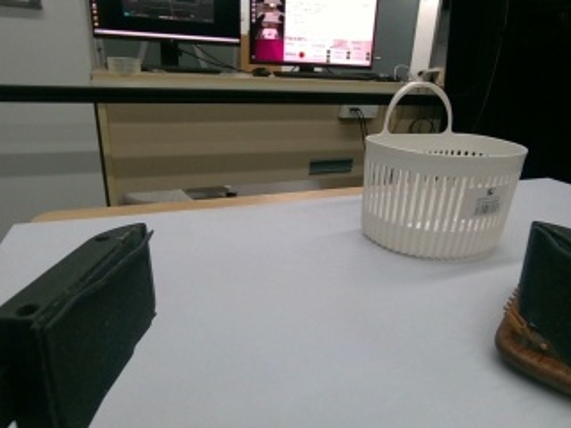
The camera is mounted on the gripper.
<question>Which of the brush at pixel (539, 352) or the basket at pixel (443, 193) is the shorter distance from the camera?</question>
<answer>It's the brush.</answer>
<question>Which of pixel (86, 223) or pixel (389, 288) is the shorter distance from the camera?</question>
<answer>It's pixel (389, 288).</answer>
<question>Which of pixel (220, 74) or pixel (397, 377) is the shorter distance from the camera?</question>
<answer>It's pixel (397, 377).</answer>
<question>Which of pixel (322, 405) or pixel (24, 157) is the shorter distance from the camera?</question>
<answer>It's pixel (322, 405).</answer>
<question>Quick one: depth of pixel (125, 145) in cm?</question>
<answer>Roughly 137.2 centimetres from the viewpoint.</answer>
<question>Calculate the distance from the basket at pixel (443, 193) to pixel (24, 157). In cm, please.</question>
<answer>Approximately 135.0 centimetres.</answer>
